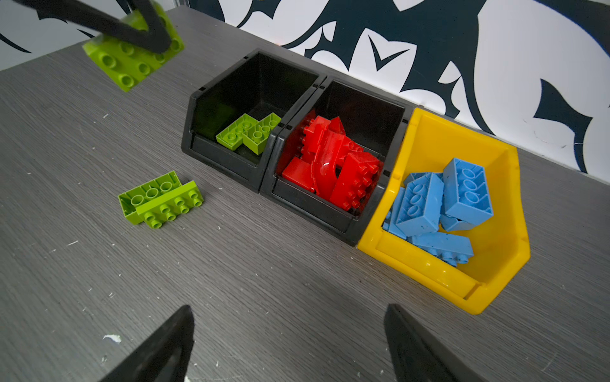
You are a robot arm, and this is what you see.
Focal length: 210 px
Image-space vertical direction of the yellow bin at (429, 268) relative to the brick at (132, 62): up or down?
down

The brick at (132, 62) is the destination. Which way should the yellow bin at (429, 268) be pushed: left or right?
left

